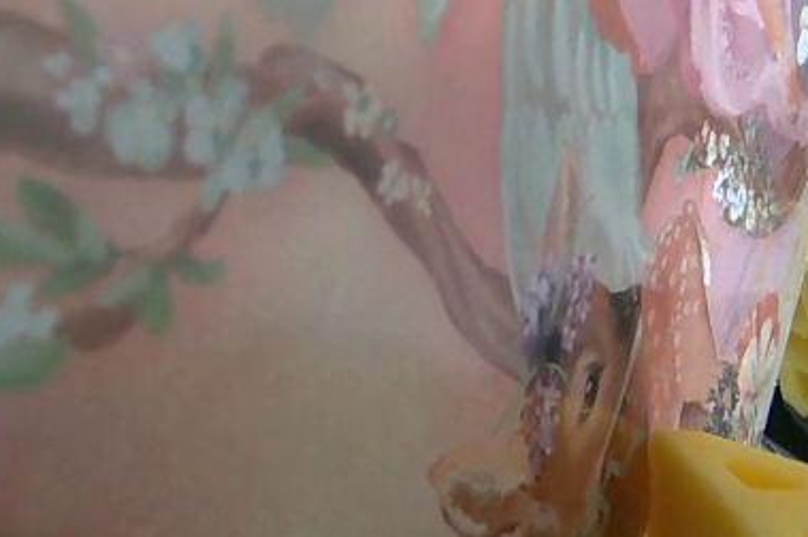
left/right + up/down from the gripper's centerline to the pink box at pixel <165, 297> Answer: Left 10 mm, then up 46 mm
